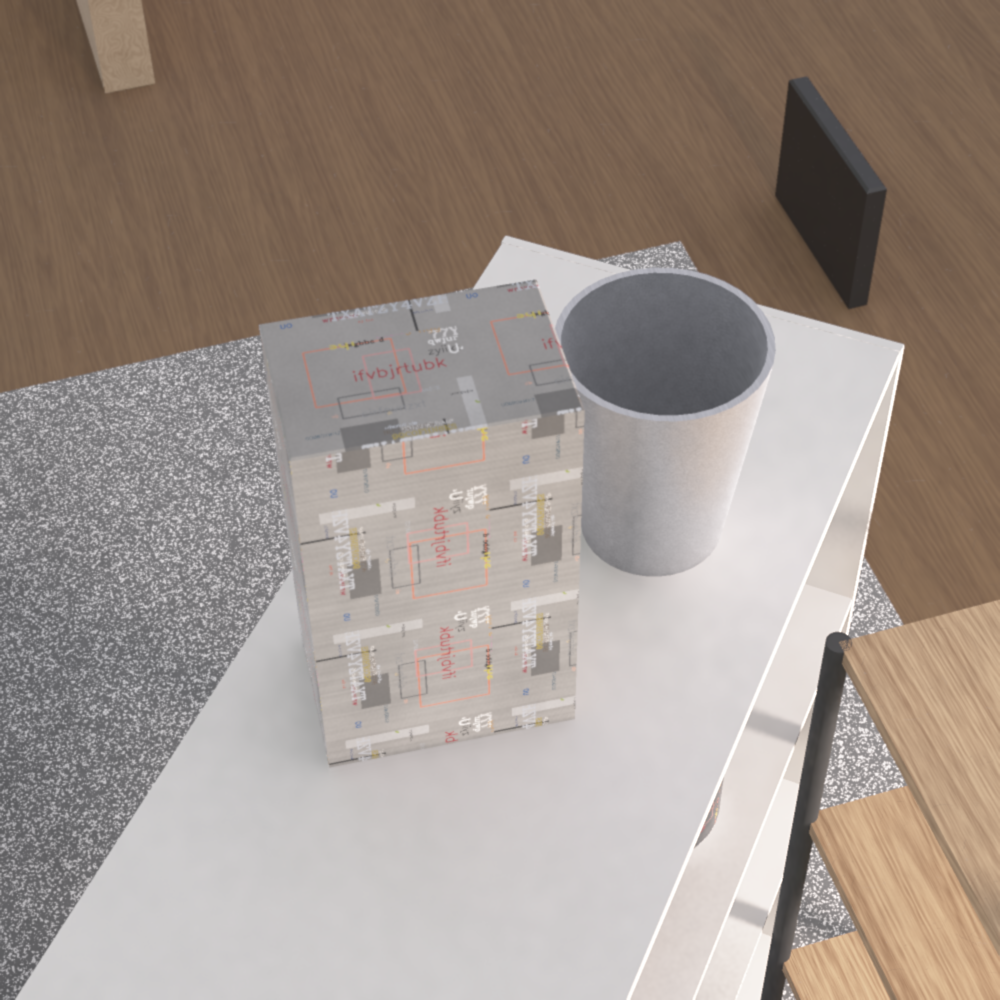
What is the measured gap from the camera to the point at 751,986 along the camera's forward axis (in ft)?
4.225

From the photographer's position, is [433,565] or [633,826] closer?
[433,565]

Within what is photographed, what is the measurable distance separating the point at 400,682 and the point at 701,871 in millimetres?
264

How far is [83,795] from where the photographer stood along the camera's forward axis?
1397mm

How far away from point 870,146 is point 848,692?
1901mm

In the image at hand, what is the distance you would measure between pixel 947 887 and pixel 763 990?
0.202 meters

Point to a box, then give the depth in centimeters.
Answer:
(431, 516), 66.8 centimeters

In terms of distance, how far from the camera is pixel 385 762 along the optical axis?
76.3cm

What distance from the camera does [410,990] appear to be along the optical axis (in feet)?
2.293

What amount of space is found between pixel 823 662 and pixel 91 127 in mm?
2535

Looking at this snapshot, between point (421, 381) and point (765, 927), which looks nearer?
point (421, 381)

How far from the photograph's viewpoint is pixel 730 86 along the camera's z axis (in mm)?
3292

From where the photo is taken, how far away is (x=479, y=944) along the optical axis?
711mm

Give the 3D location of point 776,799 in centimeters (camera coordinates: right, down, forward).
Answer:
(16.2, 17.6, 117.2)

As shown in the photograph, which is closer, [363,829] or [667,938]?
[363,829]

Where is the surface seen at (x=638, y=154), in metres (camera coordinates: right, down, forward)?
(0.220, -0.549, 3.175)

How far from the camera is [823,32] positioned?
11.122 feet

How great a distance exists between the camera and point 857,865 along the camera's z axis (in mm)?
1010
